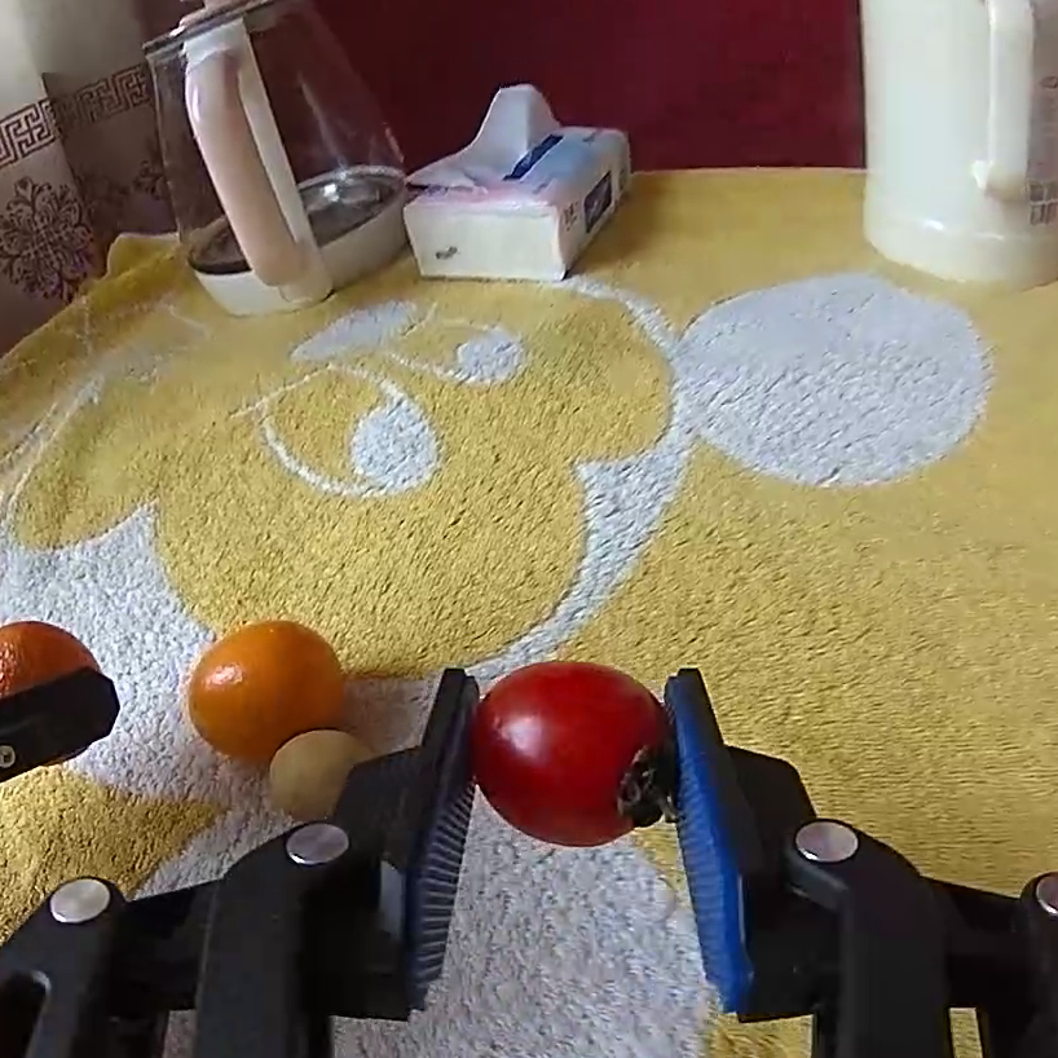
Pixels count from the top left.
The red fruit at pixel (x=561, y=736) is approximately 2.5 cm in width.
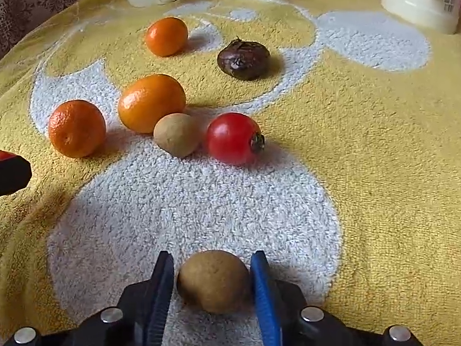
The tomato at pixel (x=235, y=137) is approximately 3.1 cm in width.
